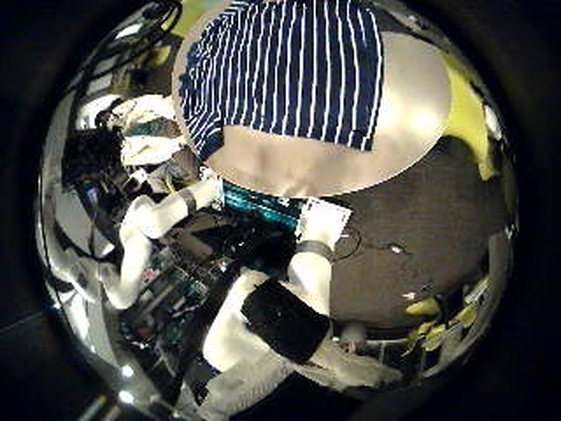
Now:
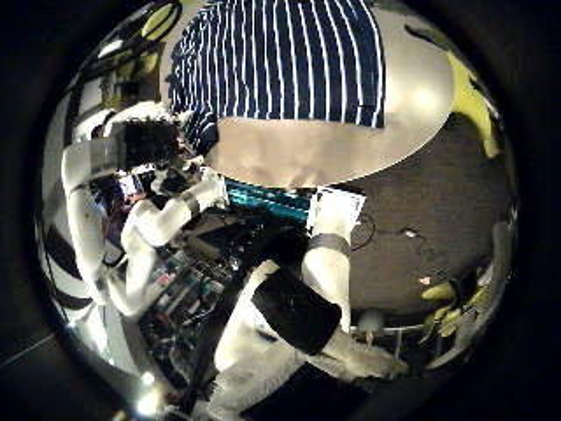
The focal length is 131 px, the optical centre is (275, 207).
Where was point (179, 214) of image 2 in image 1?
[177, 210]
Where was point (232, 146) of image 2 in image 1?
[234, 153]
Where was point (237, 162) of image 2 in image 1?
[238, 168]
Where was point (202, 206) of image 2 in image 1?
[198, 204]
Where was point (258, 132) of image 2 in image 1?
[260, 143]
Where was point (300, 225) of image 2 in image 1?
[290, 232]
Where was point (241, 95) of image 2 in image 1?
[249, 107]
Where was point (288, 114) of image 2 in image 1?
[289, 131]
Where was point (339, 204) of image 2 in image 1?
[325, 215]
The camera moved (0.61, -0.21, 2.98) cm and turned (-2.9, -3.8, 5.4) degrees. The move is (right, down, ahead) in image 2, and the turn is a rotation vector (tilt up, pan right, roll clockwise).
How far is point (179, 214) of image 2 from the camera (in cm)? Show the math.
In image 1: (177, 210)
Lens distortion: too large to triangulate
Depth: about 35.2 cm
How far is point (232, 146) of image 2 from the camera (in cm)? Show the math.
In image 1: (234, 153)
Lens distortion: small
With the camera's turn undone = (234, 153) rotated by (2.9, 3.8, -5.4) degrees = (237, 150)
Parallax in x = 237 - 232 = 5 px, too small to triangulate
Depth: about 31.9 cm
